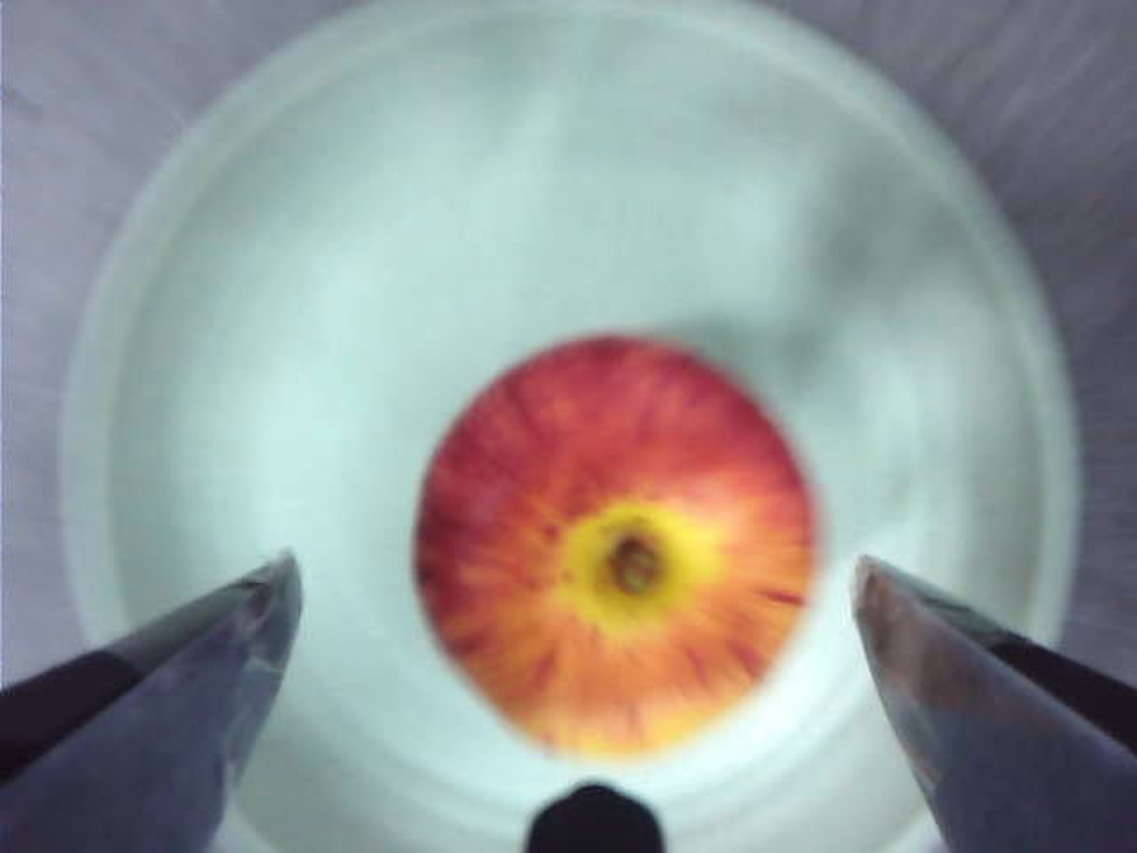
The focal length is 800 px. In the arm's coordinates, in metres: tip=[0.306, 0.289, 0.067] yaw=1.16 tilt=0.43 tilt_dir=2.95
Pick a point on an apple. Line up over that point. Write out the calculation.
Apple: at (615, 542)
Spot straight below the gripper: (581, 578)
Offset right in the picture: about 0.006 m
Offset up in the picture: about 0.007 m
Picture right, in the arm's axes = (cos(yaw), sin(yaw)) = (cos(1.16), sin(1.16)) = (0.399, 0.917)
Picture up, in the arm's axes = (-sin(yaw), cos(yaw)) = (-0.917, 0.399)
Move = offset right * picture right + offset up * picture up = 0.006 * (0.399, 0.917) + 0.007 * (-0.917, 0.399) = (-0.004, 0.008) m
Target = tip + move = (0.306, 0.289) + (-0.004, 0.008) = (0.302, 0.297) m
Distance to move = sqrt((-0.004)^2 + 0.008^2) = 0.009 m
Lined up before moving (within 0.02 m)? 0.009 < 0.02, so yes
